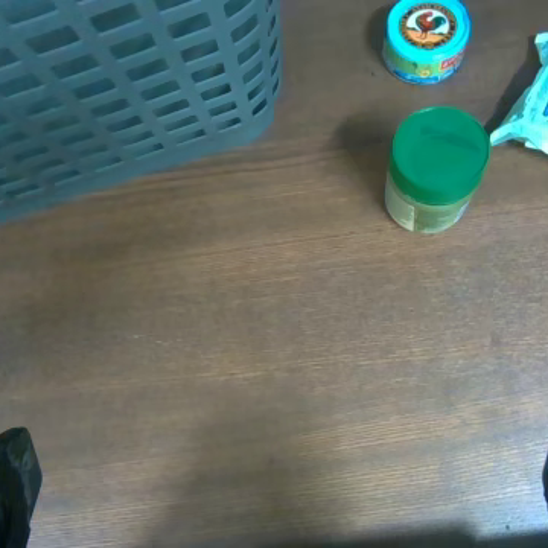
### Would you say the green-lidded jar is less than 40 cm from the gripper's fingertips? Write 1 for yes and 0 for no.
1

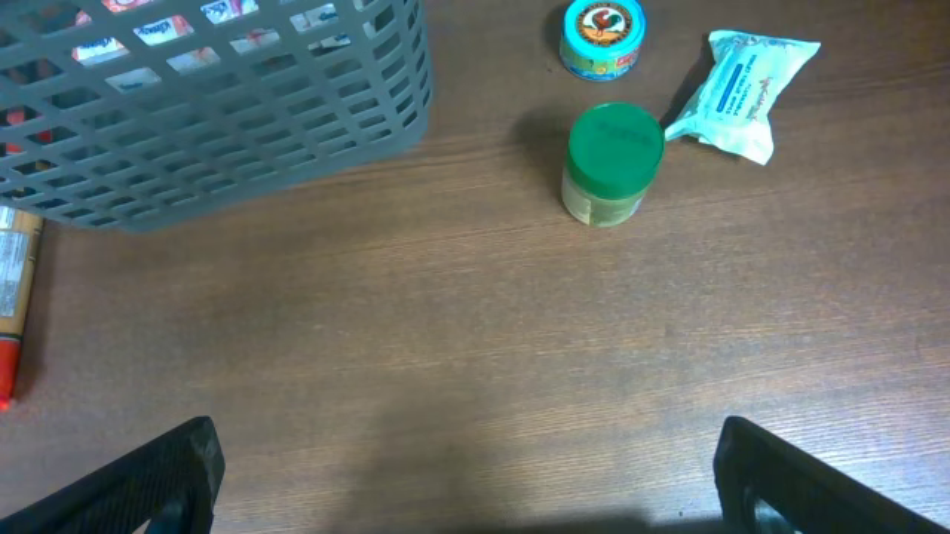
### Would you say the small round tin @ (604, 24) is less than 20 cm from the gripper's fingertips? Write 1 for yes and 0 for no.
0

